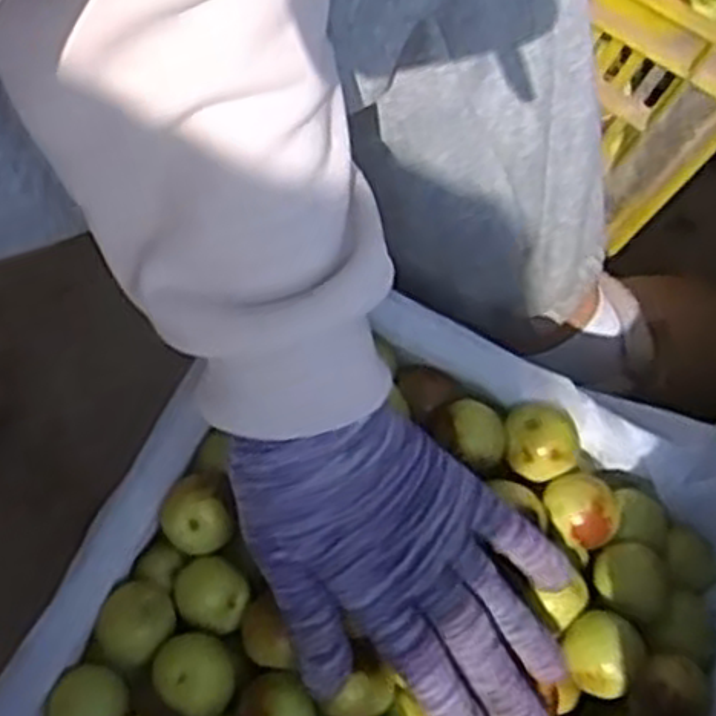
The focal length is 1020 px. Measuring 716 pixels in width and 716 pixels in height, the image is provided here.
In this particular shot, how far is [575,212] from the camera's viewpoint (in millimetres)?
576

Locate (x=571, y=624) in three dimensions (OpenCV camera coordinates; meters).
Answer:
(0.089, 0.112, 0.484)

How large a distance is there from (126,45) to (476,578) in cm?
26.7

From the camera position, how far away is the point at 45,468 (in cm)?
69.2

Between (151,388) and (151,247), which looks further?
(151,388)

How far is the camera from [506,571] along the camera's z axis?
47.2 centimetres

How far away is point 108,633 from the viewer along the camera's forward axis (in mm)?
459

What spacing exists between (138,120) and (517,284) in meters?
0.302

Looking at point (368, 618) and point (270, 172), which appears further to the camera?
point (368, 618)

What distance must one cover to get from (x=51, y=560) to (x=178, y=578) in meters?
0.231

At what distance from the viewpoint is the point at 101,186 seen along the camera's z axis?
0.382 meters

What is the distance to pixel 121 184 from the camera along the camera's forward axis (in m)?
0.380

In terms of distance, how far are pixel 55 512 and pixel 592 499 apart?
35.8cm

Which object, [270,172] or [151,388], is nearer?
[270,172]

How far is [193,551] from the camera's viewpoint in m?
0.474

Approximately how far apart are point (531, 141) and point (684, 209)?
0.407 metres

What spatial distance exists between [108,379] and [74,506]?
89mm

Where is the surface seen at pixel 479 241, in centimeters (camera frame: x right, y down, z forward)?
(6.5, -6.6, 57.5)

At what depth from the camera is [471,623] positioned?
1.484ft

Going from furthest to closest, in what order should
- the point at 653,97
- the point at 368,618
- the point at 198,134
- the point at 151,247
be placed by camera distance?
the point at 653,97, the point at 368,618, the point at 151,247, the point at 198,134

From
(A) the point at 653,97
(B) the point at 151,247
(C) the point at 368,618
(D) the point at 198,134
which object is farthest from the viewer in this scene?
(A) the point at 653,97

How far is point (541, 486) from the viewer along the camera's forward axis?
518mm

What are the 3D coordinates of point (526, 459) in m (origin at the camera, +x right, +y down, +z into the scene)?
(0.078, 0.045, 0.518)
